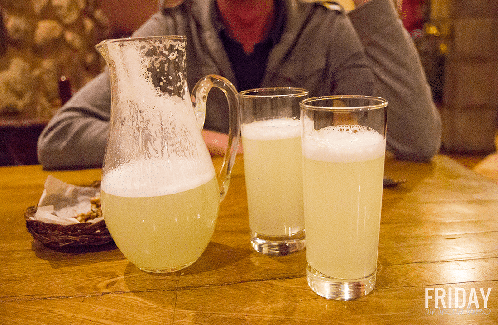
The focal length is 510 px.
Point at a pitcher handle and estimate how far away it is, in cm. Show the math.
Pixel: (232, 124)
Edge pixels: (212, 74), (222, 200)
Apparent size = sqrt((222 - 212)**2 + (200 - 74)**2) = 126 px
Physical size ~ 12.3 cm
Distance from the camera = focal length * physical size / apparent size = 510 * 12.3 / 126 = 49.8 cm
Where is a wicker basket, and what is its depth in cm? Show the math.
Pixel: (67, 232)
Edge pixels: (26, 227), (112, 239)
Apparent size = sqrt((112 - 26)**2 + (239 - 227)**2) = 87 px
Physical size ~ 8.7 cm
Distance from the camera = focal length * physical size / apparent size = 510 * 8.7 / 87 = 51.0 cm
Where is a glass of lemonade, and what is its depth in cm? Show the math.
Pixel: (342, 191)
Edge pixels: (340, 299), (343, 95)
Apparent size = sqrt((343 - 340)**2 + (299 - 95)**2) = 204 px
Physical size ~ 17.0 cm
Distance from the camera = focal length * physical size / apparent size = 510 * 17.0 / 204 = 42.5 cm
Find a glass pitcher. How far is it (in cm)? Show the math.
Pixel: (161, 155)
Edge pixels: (153, 38), (167, 271)
Apparent size = sqrt((167 - 153)**2 + (271 - 38)**2) = 233 px
Physical size ~ 20.9 cm
Distance from the camera = focal length * physical size / apparent size = 510 * 20.9 / 233 = 45.7 cm
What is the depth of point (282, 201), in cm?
50.0
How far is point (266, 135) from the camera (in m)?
0.487
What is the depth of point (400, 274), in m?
0.462
